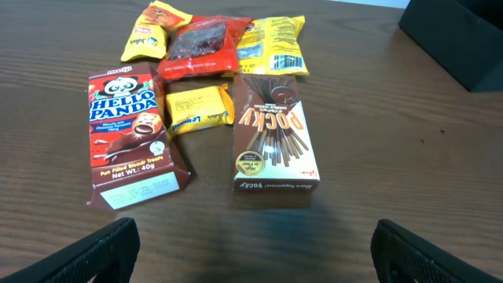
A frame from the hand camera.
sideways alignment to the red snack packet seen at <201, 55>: left by 6.3 centimeters
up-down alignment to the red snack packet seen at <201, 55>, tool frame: up by 3.0 centimeters
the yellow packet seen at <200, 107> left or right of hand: left
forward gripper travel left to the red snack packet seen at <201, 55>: 25.1 centimeters
